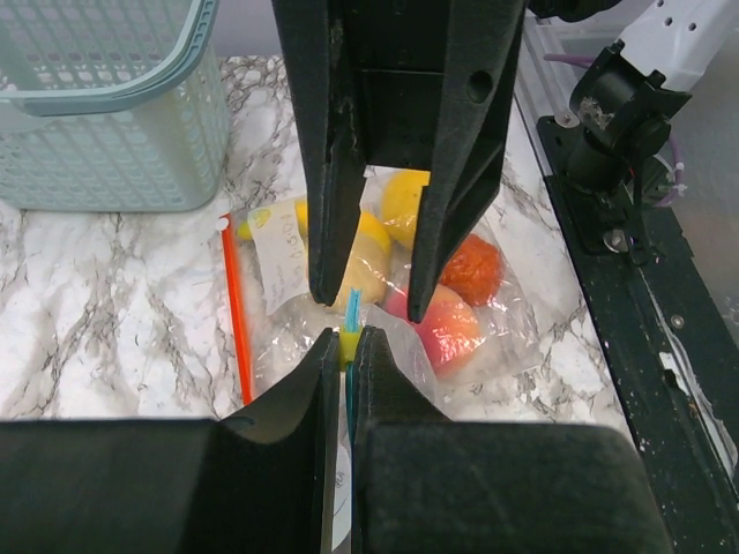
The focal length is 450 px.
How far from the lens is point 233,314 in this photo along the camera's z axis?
1.381 feet

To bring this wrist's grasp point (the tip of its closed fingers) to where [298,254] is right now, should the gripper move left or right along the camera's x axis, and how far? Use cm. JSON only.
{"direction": "left", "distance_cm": 5.9}

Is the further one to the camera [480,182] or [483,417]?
[483,417]

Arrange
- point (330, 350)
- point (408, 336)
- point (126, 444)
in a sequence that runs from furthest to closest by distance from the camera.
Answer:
point (408, 336) > point (330, 350) > point (126, 444)

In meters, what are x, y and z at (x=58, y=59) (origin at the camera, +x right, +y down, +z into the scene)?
(-0.351, -0.249, 0.498)

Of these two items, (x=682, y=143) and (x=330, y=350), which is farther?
(x=682, y=143)

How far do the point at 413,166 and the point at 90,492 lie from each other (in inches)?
7.57

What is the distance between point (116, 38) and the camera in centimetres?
48.1

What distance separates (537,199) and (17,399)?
54.0 cm

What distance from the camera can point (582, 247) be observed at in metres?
0.469

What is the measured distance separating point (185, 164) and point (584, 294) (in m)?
0.408

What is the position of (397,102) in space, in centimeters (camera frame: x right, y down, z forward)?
(1.0, -7.2, 17.9)

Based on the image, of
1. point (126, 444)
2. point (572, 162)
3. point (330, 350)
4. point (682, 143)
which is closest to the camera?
point (126, 444)

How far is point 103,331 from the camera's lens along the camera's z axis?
41.7 cm

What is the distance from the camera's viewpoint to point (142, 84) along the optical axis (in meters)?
0.328

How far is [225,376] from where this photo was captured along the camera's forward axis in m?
0.399

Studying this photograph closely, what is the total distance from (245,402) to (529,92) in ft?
1.683

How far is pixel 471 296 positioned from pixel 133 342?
30.7 centimetres

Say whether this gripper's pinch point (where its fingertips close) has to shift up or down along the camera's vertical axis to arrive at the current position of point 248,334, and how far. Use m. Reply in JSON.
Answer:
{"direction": "down", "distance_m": 0.029}

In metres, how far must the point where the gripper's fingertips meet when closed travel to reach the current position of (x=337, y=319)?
0.252

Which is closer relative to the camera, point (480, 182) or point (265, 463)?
point (265, 463)

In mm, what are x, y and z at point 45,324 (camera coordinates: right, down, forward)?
(-308, 39, 419)

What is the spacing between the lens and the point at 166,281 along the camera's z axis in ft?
1.458

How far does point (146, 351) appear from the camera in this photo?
40.9 cm

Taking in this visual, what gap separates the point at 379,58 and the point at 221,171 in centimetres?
38.3

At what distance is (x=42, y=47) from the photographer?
48.6 cm

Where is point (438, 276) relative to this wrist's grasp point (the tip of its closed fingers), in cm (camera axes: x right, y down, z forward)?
(3.1, -2.1, 1.7)
